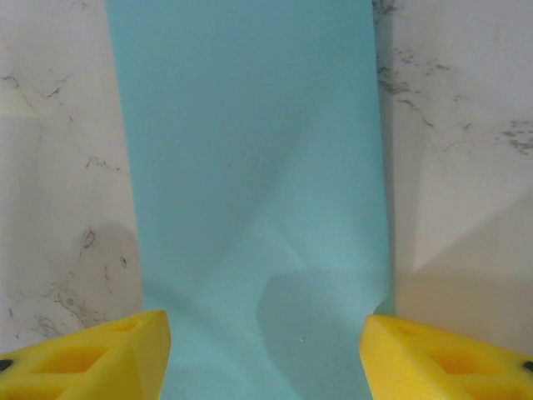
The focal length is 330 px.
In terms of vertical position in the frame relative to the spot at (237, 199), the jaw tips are further down.
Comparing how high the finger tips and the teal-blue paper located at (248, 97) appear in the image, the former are lower.
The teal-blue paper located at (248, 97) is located 6.9 centimeters from the end effector's fingertips.
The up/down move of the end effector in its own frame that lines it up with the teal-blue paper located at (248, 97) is 5.9 centimeters up.
